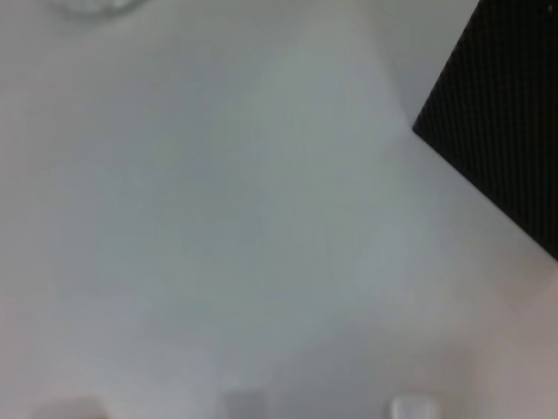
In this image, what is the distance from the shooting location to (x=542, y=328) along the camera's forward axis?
0.213 m

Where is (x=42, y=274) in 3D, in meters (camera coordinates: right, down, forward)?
(-0.082, 0.022, 0.215)

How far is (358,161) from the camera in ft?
0.751

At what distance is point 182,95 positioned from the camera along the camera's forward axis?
0.235 metres

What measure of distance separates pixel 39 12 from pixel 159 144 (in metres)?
0.073

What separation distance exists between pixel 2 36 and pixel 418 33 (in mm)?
160

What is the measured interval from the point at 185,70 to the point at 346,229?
8.7cm

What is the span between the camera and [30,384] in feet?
0.673

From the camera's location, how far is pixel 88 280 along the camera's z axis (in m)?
0.215

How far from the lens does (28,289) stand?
0.214m

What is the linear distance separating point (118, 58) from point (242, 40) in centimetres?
4.8

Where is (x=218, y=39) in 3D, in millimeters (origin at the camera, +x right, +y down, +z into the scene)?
(-23, -66, 242)

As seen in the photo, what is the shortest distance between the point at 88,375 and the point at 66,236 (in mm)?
49

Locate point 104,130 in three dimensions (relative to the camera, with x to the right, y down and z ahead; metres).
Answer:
(-0.064, -0.029, 0.230)

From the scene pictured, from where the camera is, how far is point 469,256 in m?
0.219

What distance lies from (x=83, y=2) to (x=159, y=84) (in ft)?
0.151

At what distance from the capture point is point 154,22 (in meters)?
0.243

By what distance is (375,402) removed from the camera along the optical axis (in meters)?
0.205
